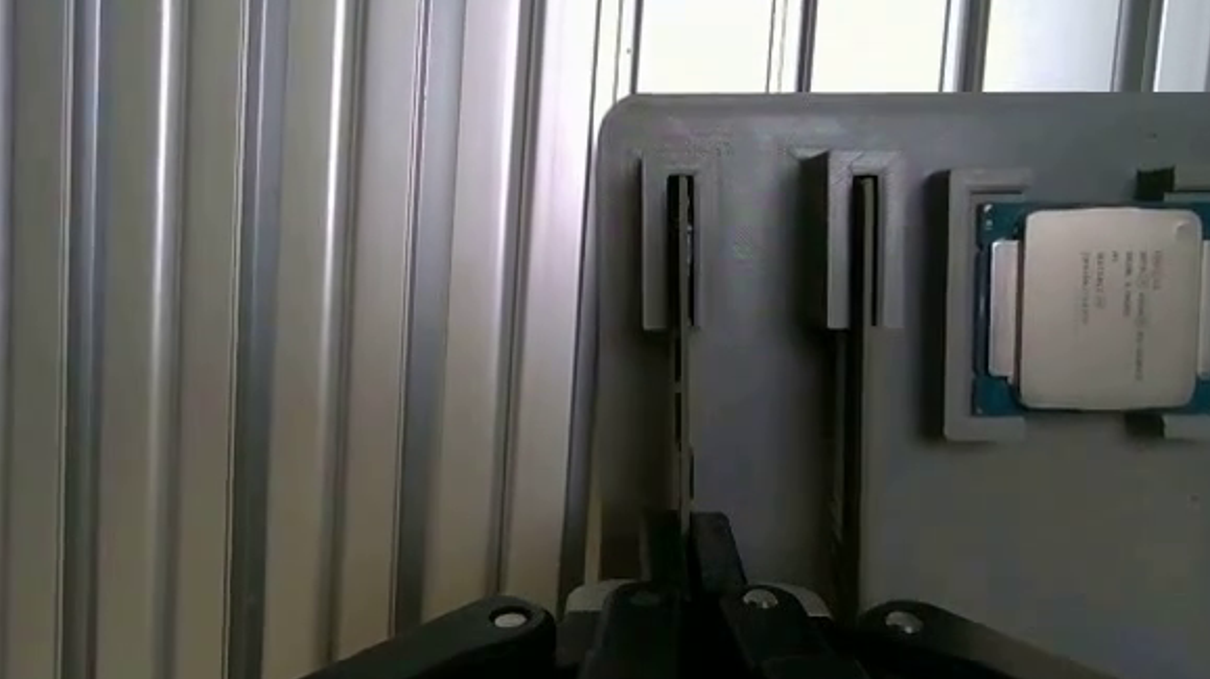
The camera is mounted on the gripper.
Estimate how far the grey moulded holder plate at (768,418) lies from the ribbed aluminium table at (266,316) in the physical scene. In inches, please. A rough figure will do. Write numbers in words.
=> Five inches.
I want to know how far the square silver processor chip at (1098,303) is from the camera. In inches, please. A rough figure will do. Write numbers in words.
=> Seven inches.
